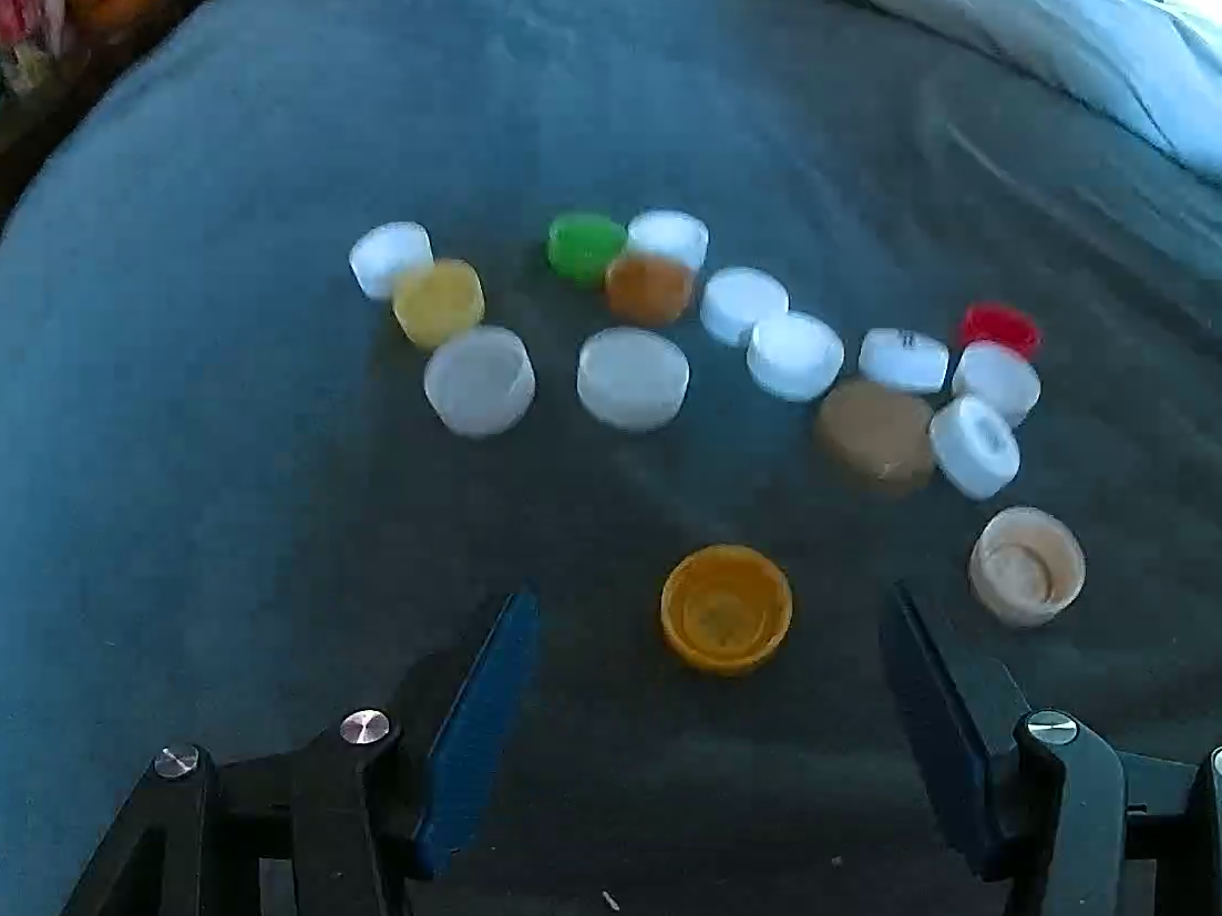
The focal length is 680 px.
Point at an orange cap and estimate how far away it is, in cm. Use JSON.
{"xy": [725, 609], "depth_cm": 15.2}
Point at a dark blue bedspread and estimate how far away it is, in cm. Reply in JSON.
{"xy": [368, 116], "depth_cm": 29.8}
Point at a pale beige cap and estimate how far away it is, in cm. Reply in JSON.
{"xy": [1027, 565], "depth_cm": 16.5}
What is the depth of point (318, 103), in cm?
30.7
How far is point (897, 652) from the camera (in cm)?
10.2
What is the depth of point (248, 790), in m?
0.063
